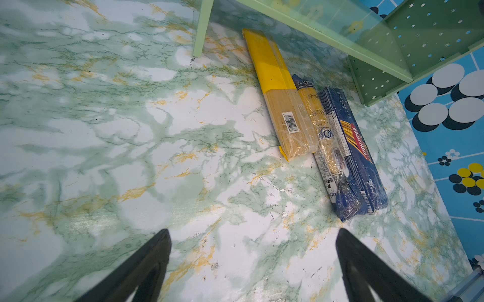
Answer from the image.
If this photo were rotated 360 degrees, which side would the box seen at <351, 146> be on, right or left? right
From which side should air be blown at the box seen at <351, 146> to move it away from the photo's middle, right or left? left
